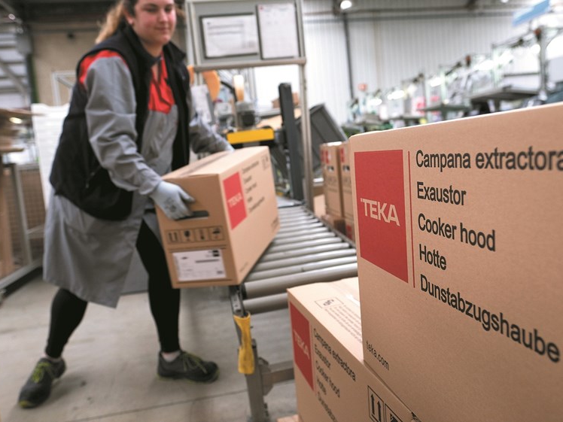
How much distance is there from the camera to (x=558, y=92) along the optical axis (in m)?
4.13

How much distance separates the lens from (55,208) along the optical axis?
1.57m

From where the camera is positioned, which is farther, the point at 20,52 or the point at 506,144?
the point at 20,52

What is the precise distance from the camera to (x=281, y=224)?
7.37 ft

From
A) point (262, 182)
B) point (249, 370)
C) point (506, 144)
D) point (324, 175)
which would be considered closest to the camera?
point (506, 144)

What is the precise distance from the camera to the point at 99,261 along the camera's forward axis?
1572 mm

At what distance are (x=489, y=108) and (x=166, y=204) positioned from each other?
17.6 feet

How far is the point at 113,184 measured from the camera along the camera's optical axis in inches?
59.0

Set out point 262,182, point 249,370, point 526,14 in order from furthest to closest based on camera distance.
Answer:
point 526,14 → point 262,182 → point 249,370

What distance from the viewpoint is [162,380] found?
1837mm

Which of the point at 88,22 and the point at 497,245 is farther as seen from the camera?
the point at 88,22

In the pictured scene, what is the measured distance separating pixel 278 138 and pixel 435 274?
2.49 m

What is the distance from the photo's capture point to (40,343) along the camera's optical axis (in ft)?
7.90

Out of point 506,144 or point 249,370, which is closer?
point 506,144

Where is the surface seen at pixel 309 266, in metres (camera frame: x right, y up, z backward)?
(0.10, -0.20, -1.52)

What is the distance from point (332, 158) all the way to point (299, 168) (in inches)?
24.7

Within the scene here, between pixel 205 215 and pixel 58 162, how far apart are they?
616 mm

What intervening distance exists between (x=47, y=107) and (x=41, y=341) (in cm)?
323

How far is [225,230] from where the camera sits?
1361 millimetres

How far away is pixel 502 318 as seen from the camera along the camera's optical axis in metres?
0.41

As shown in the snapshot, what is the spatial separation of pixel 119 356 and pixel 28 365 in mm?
474

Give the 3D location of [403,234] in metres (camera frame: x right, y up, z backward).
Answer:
(0.17, -0.03, -0.57)

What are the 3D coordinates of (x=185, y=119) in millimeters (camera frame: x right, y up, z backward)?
(-391, 371, -1701)
